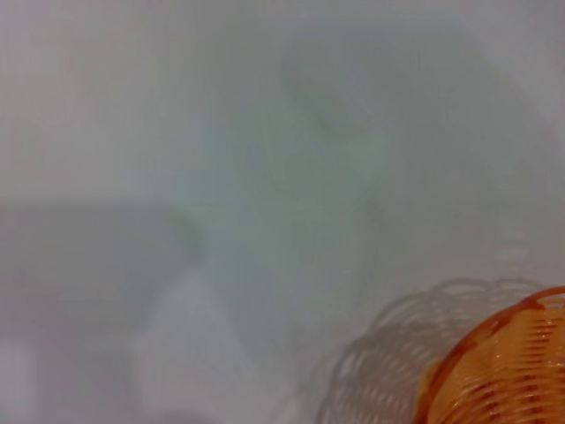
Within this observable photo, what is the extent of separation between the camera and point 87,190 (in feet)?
0.679

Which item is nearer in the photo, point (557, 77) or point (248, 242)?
point (248, 242)

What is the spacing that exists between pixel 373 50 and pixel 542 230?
12.0cm

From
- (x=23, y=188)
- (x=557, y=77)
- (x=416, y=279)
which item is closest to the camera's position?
(x=23, y=188)

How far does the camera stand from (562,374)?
222 millimetres

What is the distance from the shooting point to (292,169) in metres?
0.234

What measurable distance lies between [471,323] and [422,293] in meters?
0.026

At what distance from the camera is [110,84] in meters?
0.221

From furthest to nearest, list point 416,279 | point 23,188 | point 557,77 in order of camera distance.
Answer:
point 557,77
point 416,279
point 23,188

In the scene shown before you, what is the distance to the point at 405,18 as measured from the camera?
0.275m

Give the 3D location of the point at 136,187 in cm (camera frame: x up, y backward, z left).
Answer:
(1.0, -21.2, 5.5)

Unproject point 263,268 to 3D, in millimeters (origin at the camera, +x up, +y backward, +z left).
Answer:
(-22, -218, 5)

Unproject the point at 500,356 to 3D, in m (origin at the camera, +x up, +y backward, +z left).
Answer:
(-0.054, -0.207, -0.085)

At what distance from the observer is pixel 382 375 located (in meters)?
0.219

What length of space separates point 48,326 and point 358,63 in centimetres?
17.8

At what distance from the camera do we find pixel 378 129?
0.252 metres

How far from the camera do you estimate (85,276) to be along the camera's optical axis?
0.198 m

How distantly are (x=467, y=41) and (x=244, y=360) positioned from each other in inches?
7.86

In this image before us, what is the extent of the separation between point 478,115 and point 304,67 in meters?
0.093

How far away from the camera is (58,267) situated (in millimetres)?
196

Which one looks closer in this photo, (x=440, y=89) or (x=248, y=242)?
(x=248, y=242)

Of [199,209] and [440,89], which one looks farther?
[440,89]

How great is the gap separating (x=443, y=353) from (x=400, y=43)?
0.150 metres
